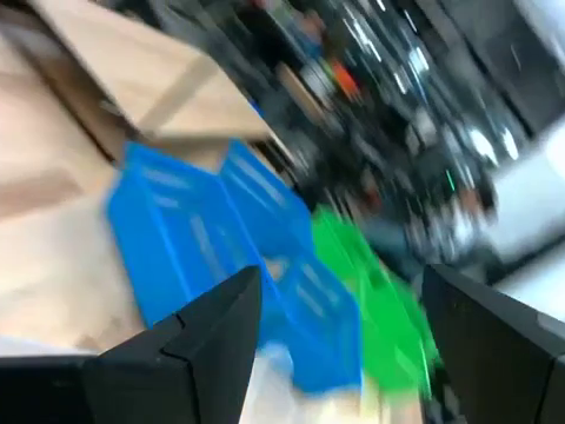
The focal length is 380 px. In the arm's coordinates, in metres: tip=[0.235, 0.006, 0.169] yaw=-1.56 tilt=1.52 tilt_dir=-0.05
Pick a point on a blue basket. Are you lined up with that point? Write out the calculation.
Blue basket: at (265, 213)
Going straight down, the gripper lands: below the image
Gap right in the image ≈ 0.063 m
Gap up in the image ≈ 0.334 m
Image right, in the arm's axes = (cos(yaw), sin(yaw)) = (cos(-1.56), sin(-1.56)) = (0.011, -1.000)
Image up, in the arm's axes = (-sin(yaw), cos(yaw)) = (1.000, 0.011)
Move = gap right × image right + gap up × image up = 0.063 × (0.011, -1.000) + 0.334 × (1.000, 0.011) = (0.335, -0.059) m
Target = tip + move = (0.235, 0.006) + (0.335, -0.059) = (0.570, -0.053) m
Length of the move = √(0.335² + (-0.059)²) = 0.340 m
Lined up (within 0.02 m)? 0.340 ≥ 0.02, so no
